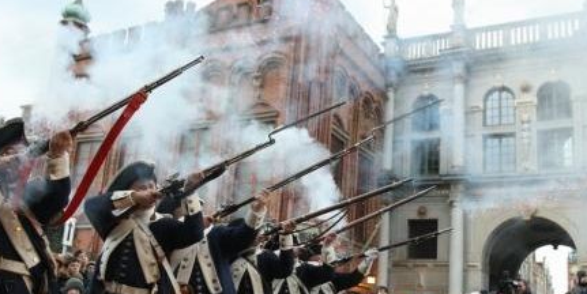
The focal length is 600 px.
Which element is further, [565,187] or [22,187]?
[565,187]

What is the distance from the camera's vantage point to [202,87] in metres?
25.3

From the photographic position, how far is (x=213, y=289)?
16.4 ft

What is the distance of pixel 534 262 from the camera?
77447 mm

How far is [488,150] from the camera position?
25.5 meters

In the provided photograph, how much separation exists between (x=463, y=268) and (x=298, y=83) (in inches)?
391

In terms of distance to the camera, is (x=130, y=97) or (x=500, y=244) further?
(x=500, y=244)

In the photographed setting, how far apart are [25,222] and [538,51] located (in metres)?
24.8

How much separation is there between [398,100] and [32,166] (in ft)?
79.8

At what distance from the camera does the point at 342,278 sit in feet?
24.9

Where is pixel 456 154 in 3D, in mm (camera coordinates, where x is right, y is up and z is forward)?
(6942, -325, 25400)

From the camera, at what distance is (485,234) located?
24.1 meters

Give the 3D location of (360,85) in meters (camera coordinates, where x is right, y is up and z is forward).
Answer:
(2.85, 2.61, 25.67)

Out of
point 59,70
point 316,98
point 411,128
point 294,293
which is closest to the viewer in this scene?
point 294,293

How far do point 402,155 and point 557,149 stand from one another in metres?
6.39

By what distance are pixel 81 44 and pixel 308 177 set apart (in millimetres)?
9285

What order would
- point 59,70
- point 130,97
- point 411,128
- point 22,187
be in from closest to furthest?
point 22,187, point 130,97, point 59,70, point 411,128

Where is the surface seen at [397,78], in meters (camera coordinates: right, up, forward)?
(4.74, 3.12, 27.62)

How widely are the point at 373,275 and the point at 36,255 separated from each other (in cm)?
2163

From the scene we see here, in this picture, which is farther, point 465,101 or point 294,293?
point 465,101

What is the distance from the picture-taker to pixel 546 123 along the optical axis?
80.9 feet

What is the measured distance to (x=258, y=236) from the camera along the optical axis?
6.00m

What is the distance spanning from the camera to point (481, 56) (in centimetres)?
2617
